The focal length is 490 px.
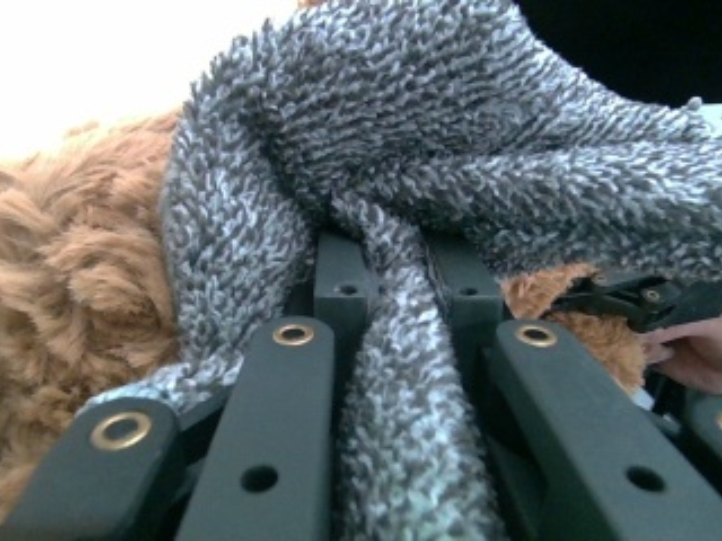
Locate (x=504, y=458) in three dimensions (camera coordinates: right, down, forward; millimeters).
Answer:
(20, 27, 69)

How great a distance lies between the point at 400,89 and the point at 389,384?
56 mm

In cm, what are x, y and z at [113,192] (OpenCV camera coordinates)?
(-5.3, -1.7, 10.3)

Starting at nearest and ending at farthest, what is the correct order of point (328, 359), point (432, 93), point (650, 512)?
point (650, 512) → point (328, 359) → point (432, 93)

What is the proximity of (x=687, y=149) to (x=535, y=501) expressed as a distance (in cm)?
7.3

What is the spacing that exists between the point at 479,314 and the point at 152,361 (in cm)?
7.0

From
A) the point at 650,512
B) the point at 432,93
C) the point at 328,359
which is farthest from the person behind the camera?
the point at 432,93

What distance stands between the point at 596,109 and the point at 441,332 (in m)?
0.055

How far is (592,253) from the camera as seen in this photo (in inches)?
3.87

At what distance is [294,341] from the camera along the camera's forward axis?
0.253 feet

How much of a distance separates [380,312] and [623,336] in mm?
194

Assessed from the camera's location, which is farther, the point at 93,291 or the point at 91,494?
the point at 93,291

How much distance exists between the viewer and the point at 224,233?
95 millimetres

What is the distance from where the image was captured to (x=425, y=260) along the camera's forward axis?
0.317 ft

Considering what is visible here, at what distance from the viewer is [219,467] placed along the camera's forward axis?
52 millimetres

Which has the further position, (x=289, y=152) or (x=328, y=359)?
(x=289, y=152)

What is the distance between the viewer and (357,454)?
69mm

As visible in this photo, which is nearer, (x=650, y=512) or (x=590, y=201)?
(x=650, y=512)

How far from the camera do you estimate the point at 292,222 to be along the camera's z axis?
0.103m

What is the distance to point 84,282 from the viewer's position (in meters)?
0.098

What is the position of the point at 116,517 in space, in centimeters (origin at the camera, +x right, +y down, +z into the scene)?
(-2.4, 2.5, 4.8)

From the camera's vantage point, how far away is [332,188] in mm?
103

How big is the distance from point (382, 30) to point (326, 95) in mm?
16
